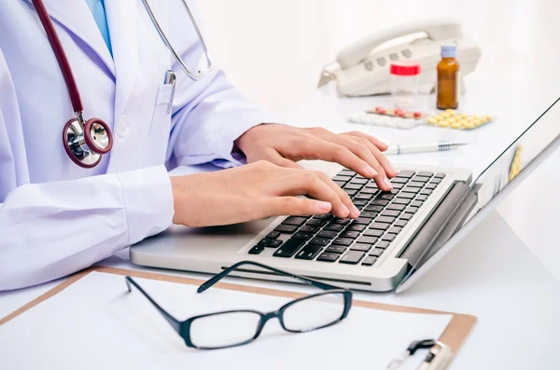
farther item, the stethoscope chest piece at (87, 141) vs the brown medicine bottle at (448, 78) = the brown medicine bottle
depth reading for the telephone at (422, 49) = 151.7 cm
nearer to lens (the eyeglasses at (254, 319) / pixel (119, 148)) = the eyeglasses at (254, 319)
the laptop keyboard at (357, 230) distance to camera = 95.7 cm
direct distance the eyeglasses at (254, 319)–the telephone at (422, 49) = 75.7 cm
